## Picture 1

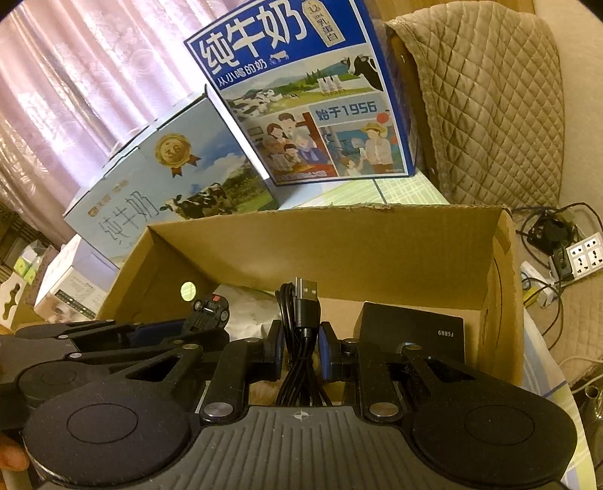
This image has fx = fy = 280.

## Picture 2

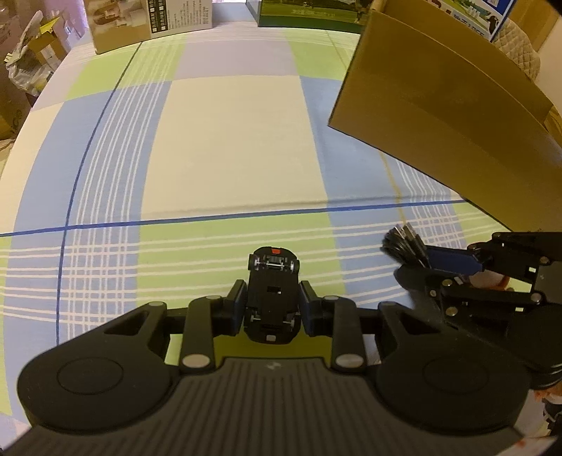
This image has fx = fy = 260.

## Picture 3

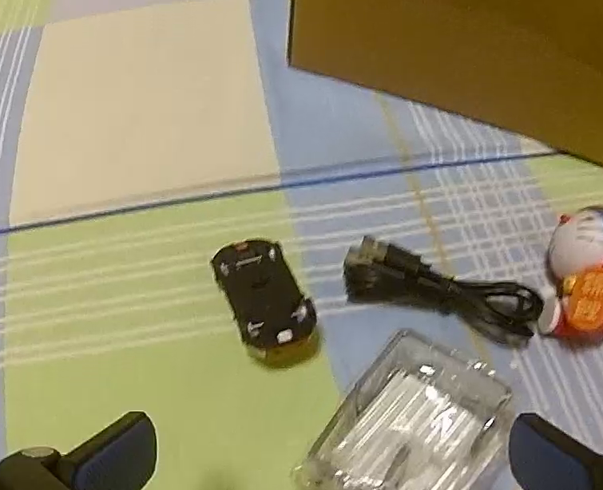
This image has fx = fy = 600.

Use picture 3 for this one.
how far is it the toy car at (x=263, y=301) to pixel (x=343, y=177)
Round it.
4 inches
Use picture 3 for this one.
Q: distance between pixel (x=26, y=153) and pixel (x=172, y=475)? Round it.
8 inches
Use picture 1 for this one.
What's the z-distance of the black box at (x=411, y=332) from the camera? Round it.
7 inches
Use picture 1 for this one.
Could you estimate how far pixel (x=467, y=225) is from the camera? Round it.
6 inches
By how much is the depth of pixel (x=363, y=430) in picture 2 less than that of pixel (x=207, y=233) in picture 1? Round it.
8 inches
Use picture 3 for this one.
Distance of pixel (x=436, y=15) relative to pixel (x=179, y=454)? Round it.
10 inches
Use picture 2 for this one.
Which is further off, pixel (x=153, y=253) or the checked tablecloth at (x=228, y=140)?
The checked tablecloth at (x=228, y=140)
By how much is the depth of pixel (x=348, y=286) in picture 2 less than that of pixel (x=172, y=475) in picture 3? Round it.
2 inches
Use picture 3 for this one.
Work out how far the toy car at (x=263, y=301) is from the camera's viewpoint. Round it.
10 inches
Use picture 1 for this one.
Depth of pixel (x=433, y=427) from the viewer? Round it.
2 inches
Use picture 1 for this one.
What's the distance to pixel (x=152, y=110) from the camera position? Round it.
39 inches
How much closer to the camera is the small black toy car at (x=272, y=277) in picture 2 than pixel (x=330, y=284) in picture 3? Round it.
6 inches
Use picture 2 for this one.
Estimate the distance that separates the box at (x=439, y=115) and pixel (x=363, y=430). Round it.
9 inches
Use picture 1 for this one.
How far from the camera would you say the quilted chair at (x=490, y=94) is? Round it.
13 inches
